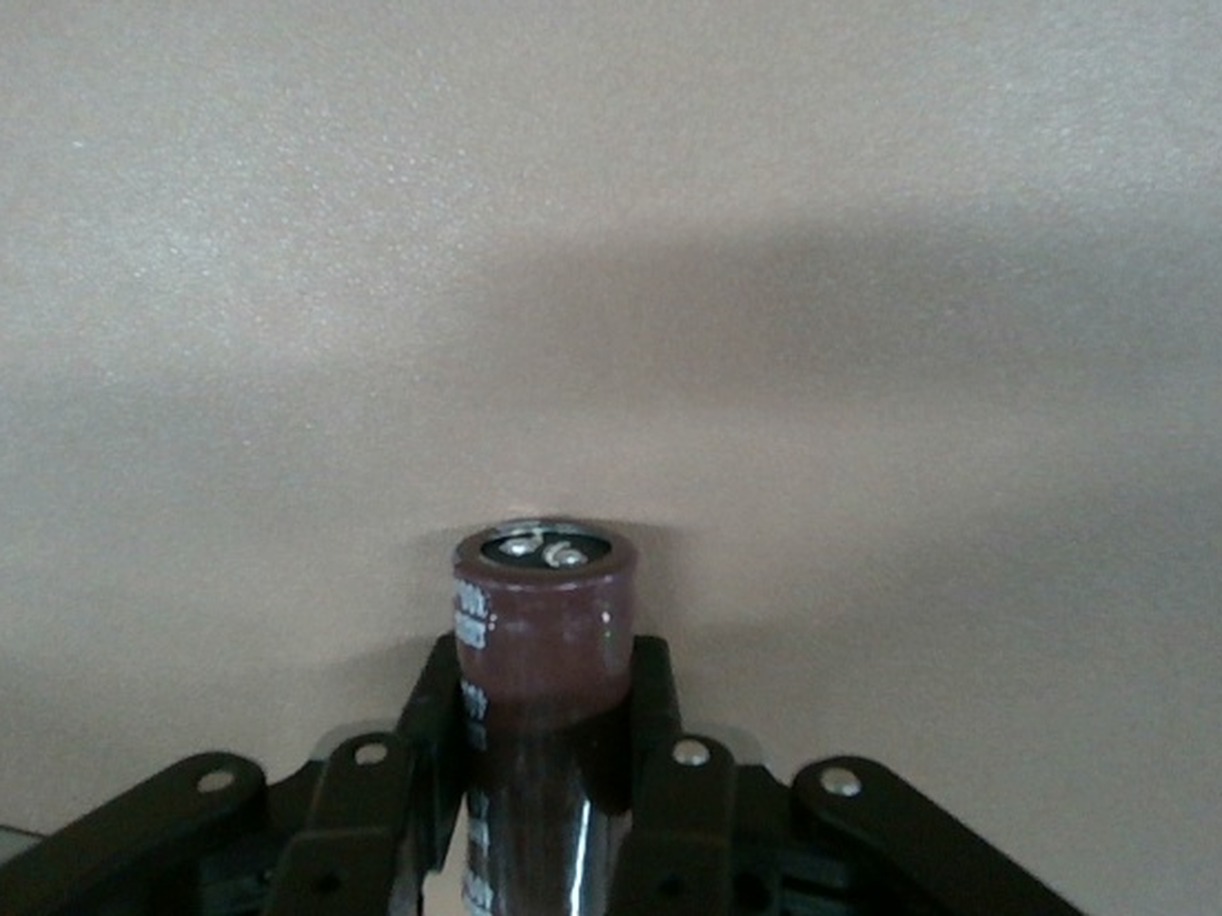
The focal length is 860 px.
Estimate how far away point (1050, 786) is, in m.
0.158
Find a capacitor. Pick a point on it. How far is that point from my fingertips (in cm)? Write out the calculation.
Where the fingertips would meet: pixel (549, 718), depth ≈ 16.4 cm
Capacitor: pixel (544, 588), depth ≈ 12.5 cm
Ahead = object depth − fingertip depth = 12.5 − 16.4 = -3.9 cm
Right of the fingertips ≈ 0.2 cm
Down from the fingertips ≈ -3.4 cm
Straight-line distance = √(ahead² + right² + down²) = √((-3.9)² + 0.2² + (-3.4)²) = 5.2 cm
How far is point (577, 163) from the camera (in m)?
0.144
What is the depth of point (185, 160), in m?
0.147
